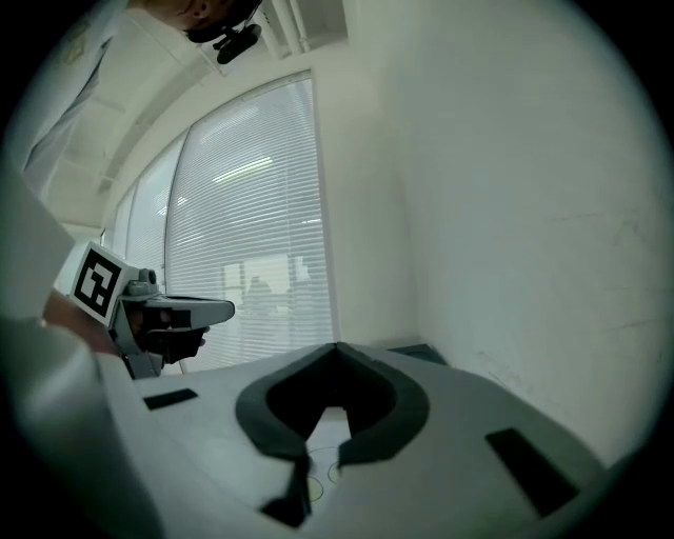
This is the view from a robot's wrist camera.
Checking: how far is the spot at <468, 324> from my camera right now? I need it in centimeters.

22.8 centimeters.

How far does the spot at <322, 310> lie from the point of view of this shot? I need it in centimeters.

56.0 centimeters.

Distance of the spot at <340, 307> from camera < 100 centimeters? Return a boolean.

True

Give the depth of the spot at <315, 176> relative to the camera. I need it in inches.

22.7 inches.

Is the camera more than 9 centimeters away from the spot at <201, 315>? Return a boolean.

True

